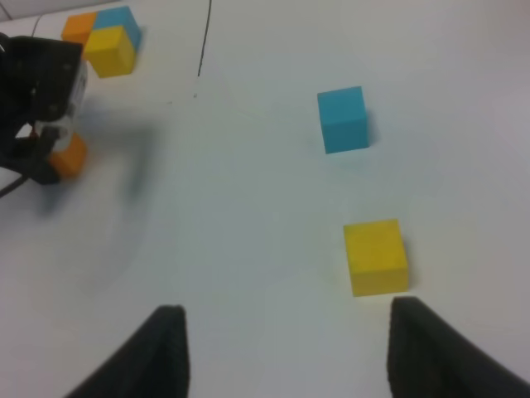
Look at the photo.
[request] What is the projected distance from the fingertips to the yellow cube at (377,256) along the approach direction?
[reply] 0.214 m.
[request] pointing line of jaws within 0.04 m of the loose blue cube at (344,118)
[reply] Nope.
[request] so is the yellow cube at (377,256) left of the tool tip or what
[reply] Nope.
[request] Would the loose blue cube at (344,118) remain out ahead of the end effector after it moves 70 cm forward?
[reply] Nope.
